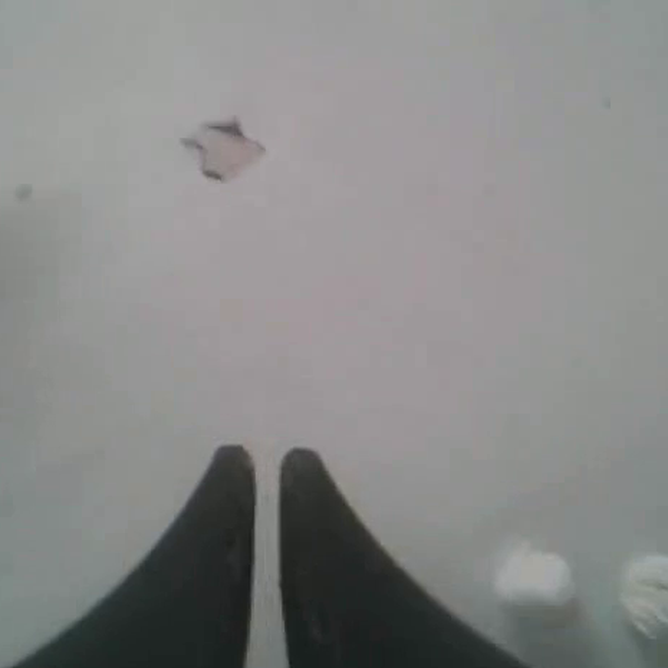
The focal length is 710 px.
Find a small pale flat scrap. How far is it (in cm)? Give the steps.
Pixel: (224, 148)
Endpoints: (206, 122), (241, 171)
Apparent size = sqrt((241 - 206)**2 + (171 - 122)**2) = 60 px
True size ~ 2.1 cm
Distance = focal length * true size / apparent size = 710 * 2.1 / 60 = 24.9 cm
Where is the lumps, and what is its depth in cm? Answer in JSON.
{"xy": [535, 579], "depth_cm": 20.6}
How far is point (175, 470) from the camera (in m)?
0.216
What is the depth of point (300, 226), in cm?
23.1
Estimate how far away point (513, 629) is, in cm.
20.4
